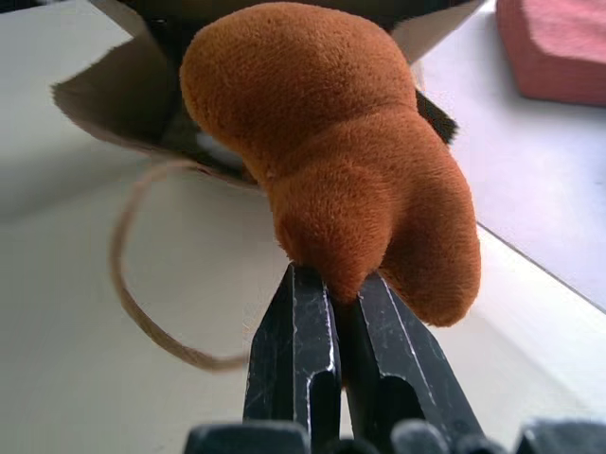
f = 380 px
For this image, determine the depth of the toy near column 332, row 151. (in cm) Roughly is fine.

10 centimetres

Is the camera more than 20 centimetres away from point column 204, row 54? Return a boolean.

false

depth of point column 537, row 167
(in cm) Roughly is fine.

30 centimetres

